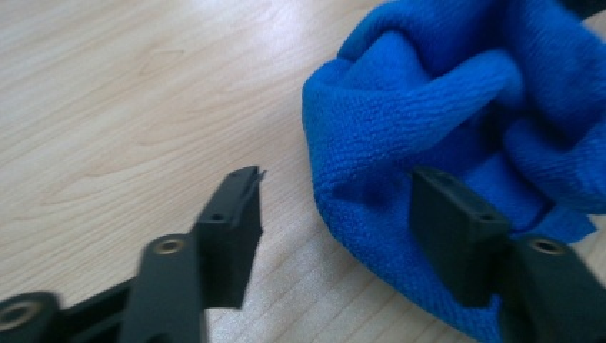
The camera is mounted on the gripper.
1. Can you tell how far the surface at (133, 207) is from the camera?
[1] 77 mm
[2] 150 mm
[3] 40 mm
[2] 150 mm
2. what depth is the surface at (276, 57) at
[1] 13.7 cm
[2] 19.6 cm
[2] 19.6 cm
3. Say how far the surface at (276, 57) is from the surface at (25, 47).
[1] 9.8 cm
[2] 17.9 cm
[2] 17.9 cm
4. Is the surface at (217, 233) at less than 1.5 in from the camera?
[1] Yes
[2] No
[2] No
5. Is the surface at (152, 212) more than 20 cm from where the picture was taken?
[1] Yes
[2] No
[2] No
